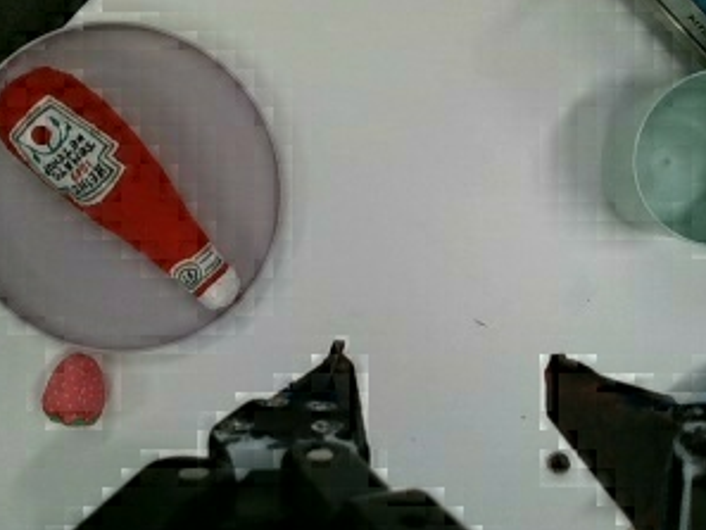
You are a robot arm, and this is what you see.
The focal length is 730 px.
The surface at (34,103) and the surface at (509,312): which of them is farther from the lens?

Farther: the surface at (509,312)

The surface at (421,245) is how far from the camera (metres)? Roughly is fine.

I'd estimate 0.56 m.

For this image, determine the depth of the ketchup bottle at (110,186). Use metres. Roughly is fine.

That's 0.47 m.

